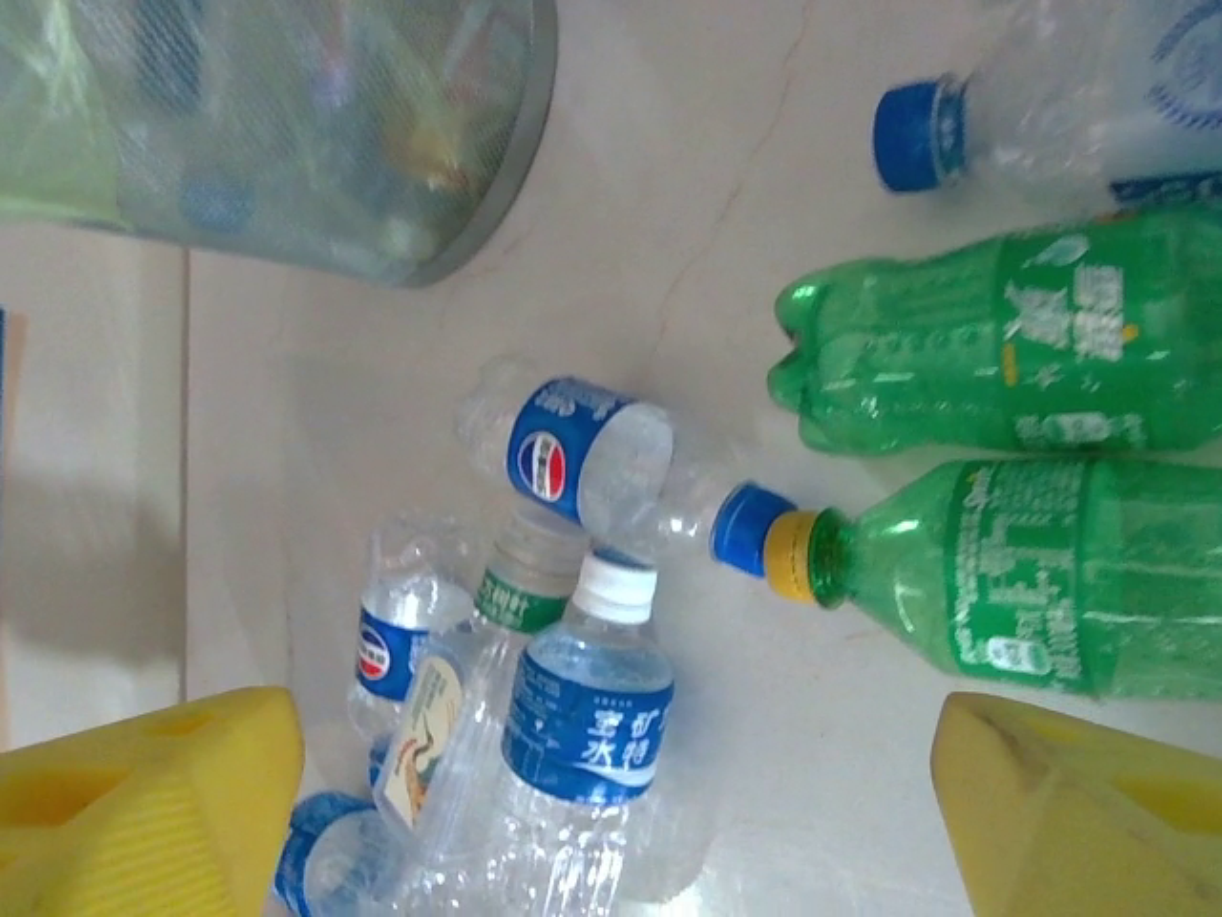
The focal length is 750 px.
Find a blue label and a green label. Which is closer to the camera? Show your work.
Blue label: pixel (583, 744), depth ≈ 27.4 cm
Green label: pixel (1016, 511), depth ≈ 18.4 cm
Compare the depths: 18.4 < 27.4
Answer: green label
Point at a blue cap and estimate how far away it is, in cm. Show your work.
Location: (753, 507)
Opposite edges: (731, 564), (766, 490)
Size in the image = √((766 − 731)² + (564 − 490)²) = 82 px
Real size ≈ 2.8 cm
Distance from the camera = focal length × real size / size in the image = 750 × 2.8 / 82 = 25.6 cm
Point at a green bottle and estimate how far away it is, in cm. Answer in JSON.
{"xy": [1062, 335], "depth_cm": 17.5}
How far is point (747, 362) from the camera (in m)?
0.302
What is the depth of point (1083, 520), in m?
0.174
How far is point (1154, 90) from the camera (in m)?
0.170
